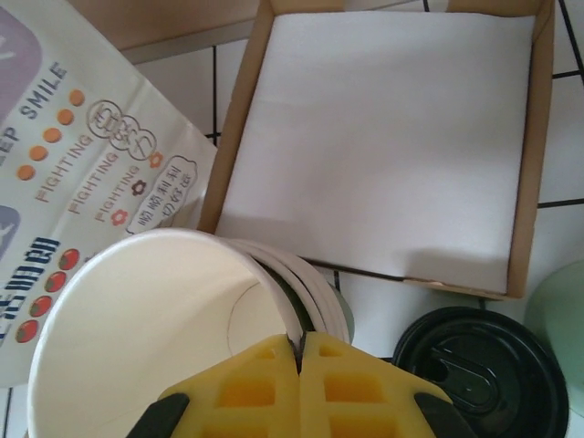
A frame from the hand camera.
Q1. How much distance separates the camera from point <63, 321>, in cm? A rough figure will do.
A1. 11

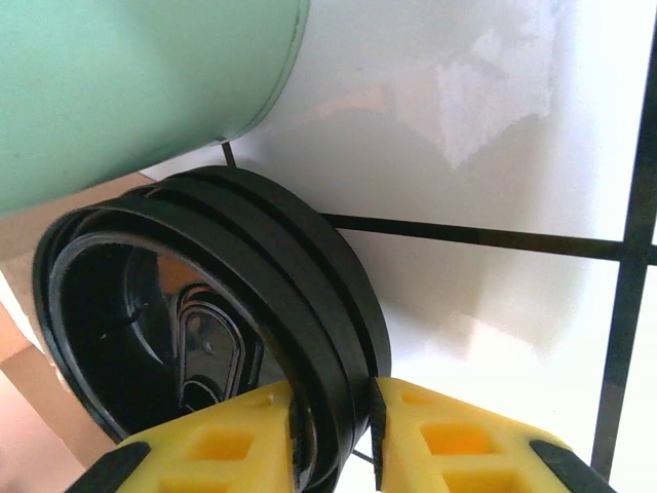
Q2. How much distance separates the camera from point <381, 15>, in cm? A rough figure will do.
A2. 8

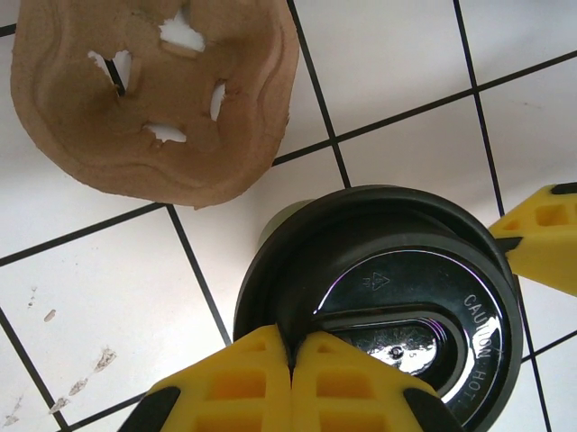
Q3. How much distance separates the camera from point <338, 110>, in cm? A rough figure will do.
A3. 21

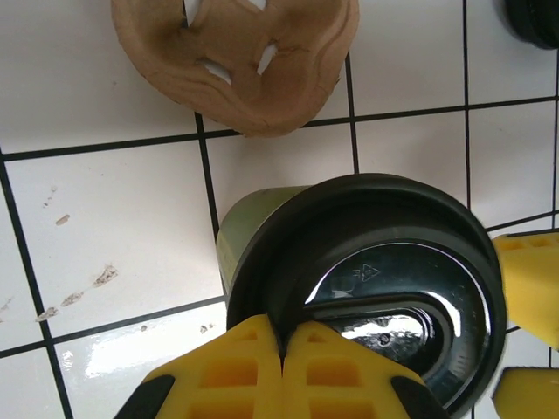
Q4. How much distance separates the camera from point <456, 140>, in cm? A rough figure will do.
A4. 26

